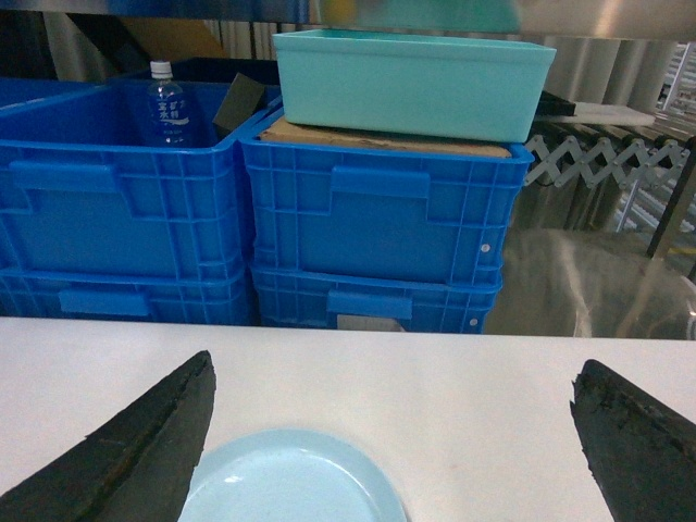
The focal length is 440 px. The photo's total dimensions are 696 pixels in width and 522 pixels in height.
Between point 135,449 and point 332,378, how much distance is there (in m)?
0.396

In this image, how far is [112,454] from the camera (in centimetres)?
6.8

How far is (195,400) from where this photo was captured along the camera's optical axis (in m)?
0.088

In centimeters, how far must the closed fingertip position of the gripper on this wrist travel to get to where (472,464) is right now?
32.0

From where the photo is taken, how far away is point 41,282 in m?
0.514

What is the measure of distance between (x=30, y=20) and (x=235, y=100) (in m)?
0.797

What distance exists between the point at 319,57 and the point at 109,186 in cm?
26.7

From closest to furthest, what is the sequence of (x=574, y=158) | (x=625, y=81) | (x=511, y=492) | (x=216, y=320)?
(x=511, y=492), (x=216, y=320), (x=574, y=158), (x=625, y=81)

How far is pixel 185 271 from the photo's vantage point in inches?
19.72

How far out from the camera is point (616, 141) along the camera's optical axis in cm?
138.1

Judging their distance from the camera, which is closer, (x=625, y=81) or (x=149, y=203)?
(x=149, y=203)

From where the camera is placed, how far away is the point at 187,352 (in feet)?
1.566

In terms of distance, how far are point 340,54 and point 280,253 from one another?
0.783 feet

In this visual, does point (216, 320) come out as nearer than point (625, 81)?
Yes

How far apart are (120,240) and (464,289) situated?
0.398 meters

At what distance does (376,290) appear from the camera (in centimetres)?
53.8

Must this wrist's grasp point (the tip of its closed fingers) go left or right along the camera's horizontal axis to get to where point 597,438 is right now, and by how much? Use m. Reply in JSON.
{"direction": "right", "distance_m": 0.042}

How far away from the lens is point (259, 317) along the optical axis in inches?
23.77

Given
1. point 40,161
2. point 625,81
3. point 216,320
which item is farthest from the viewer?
point 625,81

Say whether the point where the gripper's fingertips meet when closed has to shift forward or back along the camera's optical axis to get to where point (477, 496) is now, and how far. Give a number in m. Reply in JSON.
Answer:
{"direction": "forward", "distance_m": 0.245}

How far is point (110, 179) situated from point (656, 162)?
158.4 centimetres

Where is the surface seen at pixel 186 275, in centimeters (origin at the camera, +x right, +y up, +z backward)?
(-19.4, -0.6, -50.4)

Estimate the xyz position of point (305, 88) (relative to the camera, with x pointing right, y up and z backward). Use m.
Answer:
(-0.059, 0.217, -0.520)

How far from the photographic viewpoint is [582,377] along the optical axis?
0.322 ft

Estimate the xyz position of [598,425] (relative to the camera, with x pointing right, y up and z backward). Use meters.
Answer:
(0.051, -0.033, -0.091)

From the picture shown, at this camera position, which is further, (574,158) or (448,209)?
(574,158)

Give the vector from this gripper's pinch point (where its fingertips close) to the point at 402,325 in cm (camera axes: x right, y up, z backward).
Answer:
(5.4, -4.9, -46.3)
